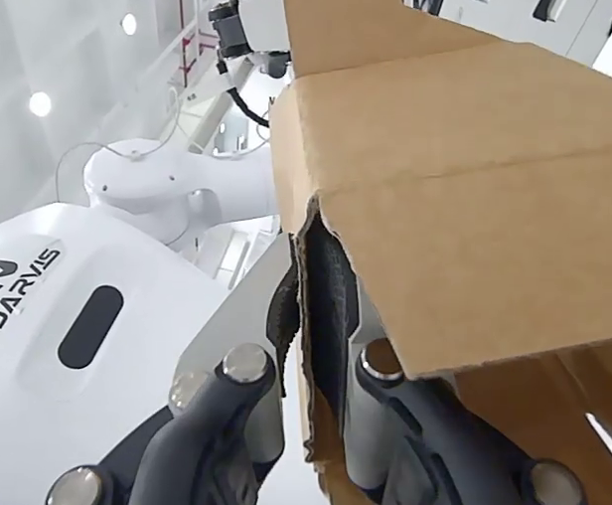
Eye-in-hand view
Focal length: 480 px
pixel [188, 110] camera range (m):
6.187
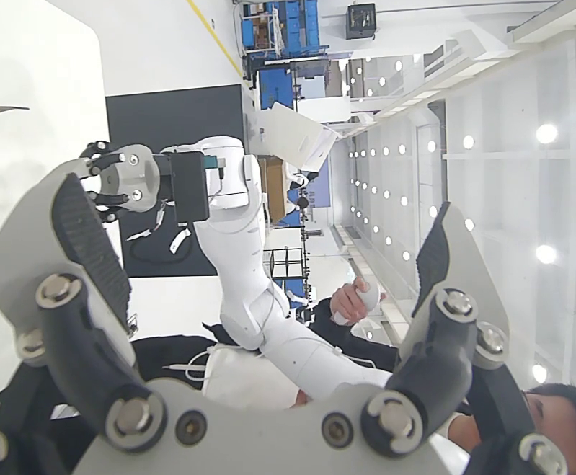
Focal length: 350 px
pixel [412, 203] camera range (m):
6.926
